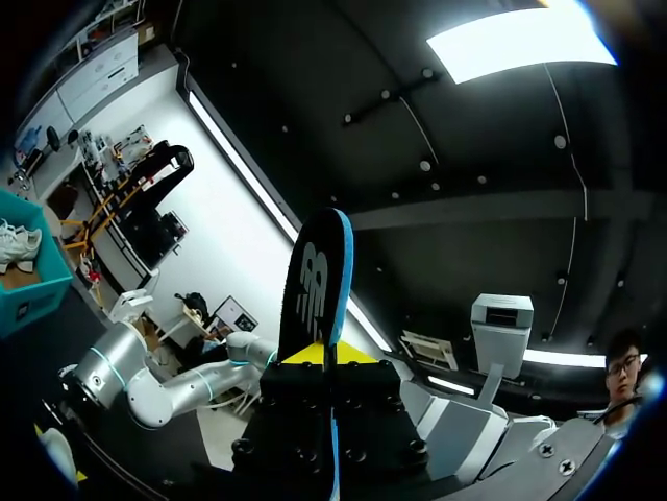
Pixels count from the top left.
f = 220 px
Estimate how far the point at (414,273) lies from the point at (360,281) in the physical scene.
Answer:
About 94.4 centimeters.
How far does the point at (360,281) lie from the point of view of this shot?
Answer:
About 375.2 centimeters.
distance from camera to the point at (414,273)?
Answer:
About 328.9 centimeters.
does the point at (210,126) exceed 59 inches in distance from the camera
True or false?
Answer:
True.
